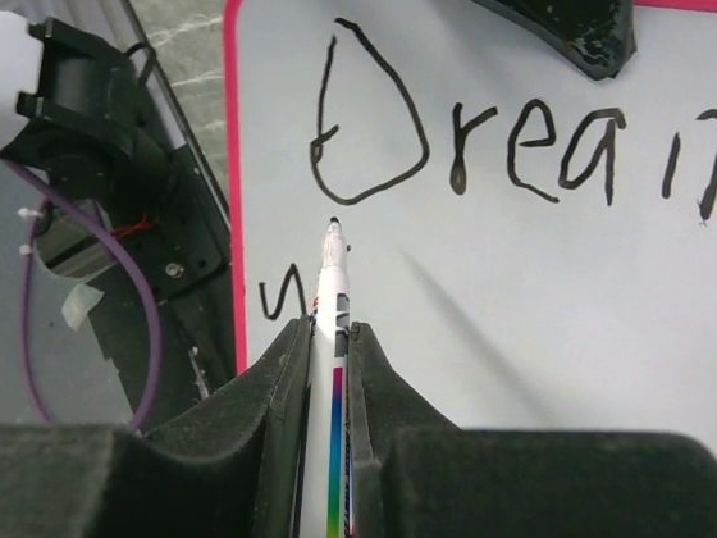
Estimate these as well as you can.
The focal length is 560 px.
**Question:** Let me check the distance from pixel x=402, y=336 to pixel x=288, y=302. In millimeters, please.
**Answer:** 57 millimeters

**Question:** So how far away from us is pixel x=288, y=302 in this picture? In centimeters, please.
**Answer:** 26.9 centimeters

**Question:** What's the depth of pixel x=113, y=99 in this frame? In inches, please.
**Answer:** 13.0 inches

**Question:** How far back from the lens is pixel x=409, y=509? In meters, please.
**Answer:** 0.033 meters

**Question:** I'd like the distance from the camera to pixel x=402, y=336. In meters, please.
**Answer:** 0.258 meters

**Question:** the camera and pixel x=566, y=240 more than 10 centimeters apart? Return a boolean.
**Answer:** True

